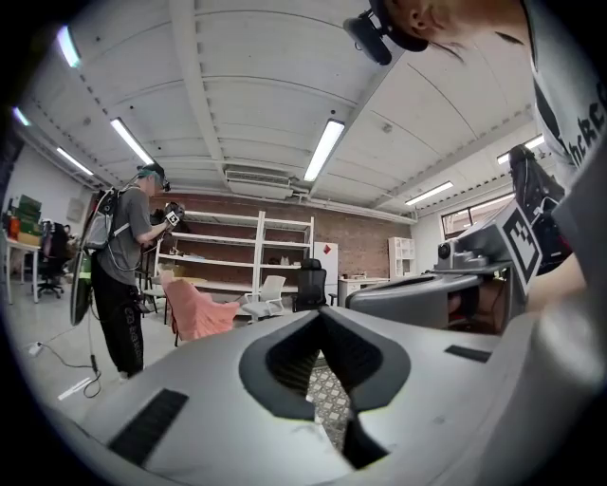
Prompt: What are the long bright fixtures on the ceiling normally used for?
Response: Lighting the room

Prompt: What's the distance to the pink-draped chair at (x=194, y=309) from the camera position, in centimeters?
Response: About 90 centimetres

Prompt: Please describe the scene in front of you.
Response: You are in a large indoor workspace with a white ceiling, a brick wall and white shelving at the back. A person in a dark grey top and black trousers stands on the left, and another person leans in close at the upper right. Several chairs stand in the middle, one of them draped in pink cloth, and grey gripper parts with black pads fill the foreground.

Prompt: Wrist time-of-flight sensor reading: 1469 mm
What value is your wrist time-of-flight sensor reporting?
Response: My wrist time-of-flight sensor is reporting 1469 mm.

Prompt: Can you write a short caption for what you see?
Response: Two people wearing head-mounted gear work with gripper equipment in a bright workshop.

